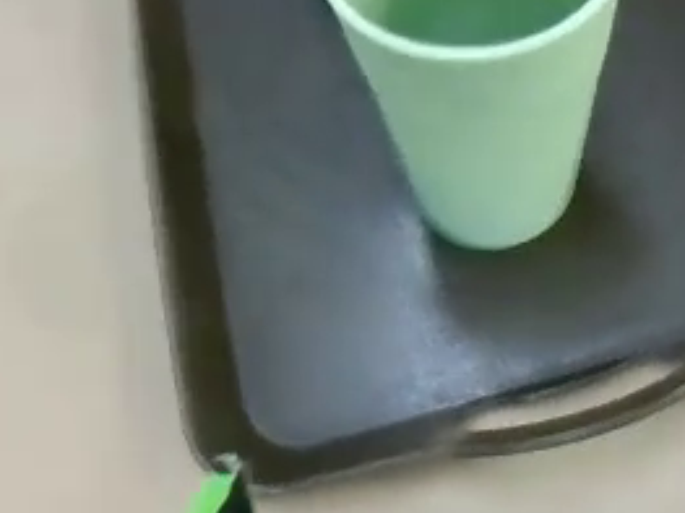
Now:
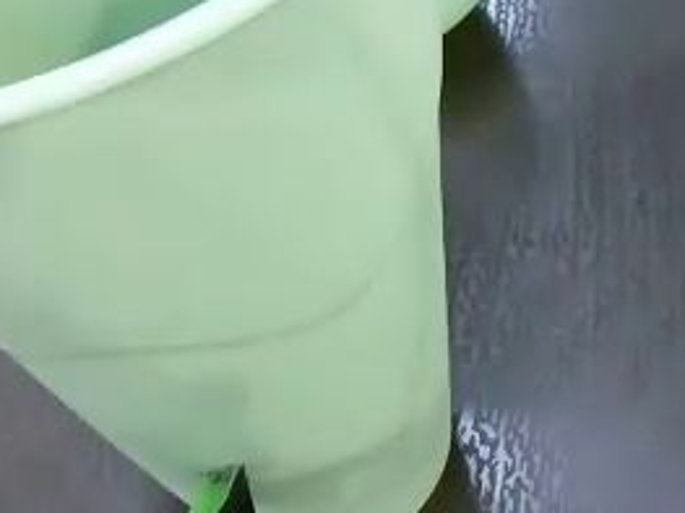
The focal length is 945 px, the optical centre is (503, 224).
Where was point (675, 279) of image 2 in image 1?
[653, 37]
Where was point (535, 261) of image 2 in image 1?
hidden
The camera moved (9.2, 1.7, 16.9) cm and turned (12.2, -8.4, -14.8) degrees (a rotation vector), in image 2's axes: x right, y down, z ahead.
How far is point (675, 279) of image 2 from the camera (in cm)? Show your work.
Match in image 1: (653, 37)
Lens distortion: small
Corrected for the turn = (653, 37) rotated by (-12.2, 8.4, 14.8) degrees = (813, 299)
Parallax in x = 813 - 675 = 138 px
Pixels from centre = 813 - 503 = 310 px
Depth = (focal length × move right - pixels from centre × move ahead) / parallax = (945 × 9.2 - 310 × 16.9) / 138 = (8694 - 5239) / 138 = 3455 / 138 = 25.0 cm
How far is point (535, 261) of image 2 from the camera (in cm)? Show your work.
Match in image 1: hidden, so can't triangulate
Depth ≈ 24.8 cm
